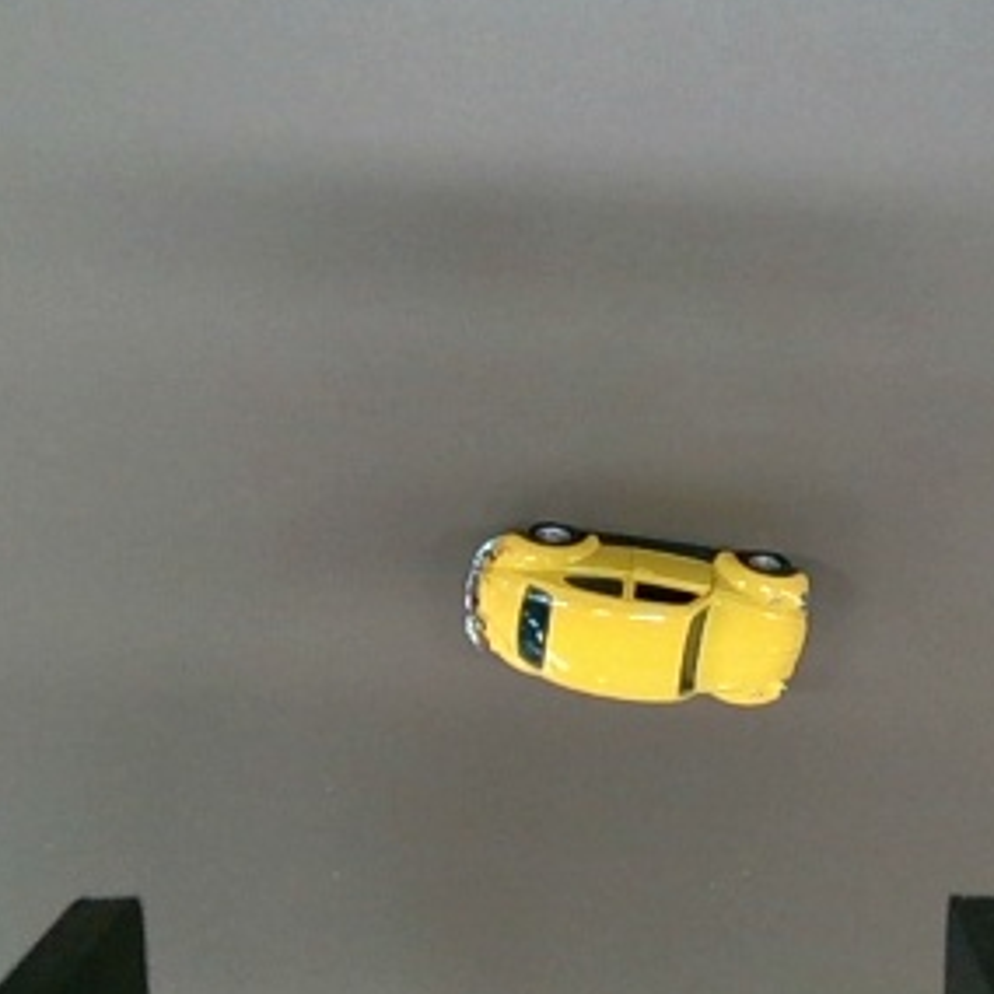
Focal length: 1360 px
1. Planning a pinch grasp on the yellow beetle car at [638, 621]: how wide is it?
0.049 m
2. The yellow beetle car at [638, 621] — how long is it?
0.108 m
